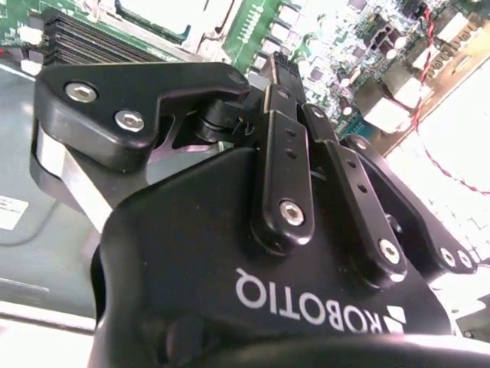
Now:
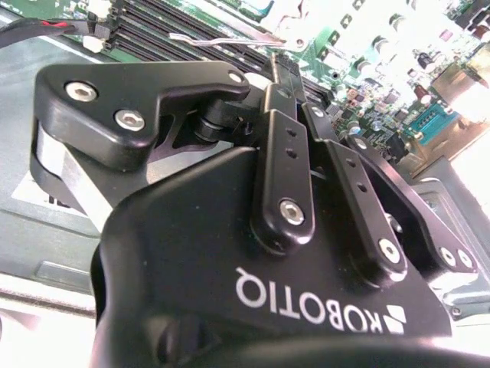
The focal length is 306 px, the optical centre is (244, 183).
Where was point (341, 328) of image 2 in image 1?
on the gripper
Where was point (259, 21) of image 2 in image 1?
[180, 44]
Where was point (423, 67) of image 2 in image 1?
[339, 81]
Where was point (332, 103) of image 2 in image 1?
hidden
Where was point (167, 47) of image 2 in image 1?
hidden
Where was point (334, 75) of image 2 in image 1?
hidden
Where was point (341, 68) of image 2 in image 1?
hidden
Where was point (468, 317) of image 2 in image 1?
hidden
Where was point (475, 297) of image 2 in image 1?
hidden
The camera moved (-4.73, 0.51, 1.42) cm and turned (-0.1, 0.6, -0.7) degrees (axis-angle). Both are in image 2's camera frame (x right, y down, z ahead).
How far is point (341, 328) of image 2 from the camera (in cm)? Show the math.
In image 1: it moves with the camera, so can't triangulate
Estimated depth: about 5.6 cm
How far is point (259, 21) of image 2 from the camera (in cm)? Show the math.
In image 1: (180, 44)
Lens distortion: small
Without the rotation = (180, 44) rotated by (0.1, -0.6, 0.7) degrees = (178, 42)
Parallax in x = 178 - 259 = -81 px
Pixels from centre = 178 - 244 = -66 px
Depth = (focal length * move right - pixels from centre * move ahead) / parallax = (306 * (-4.73) - (-66) * 1.42) / (-81) = (-1447.38 - (-93.72)) / (-81) = -1353.66 / (-81) = 16.7 cm
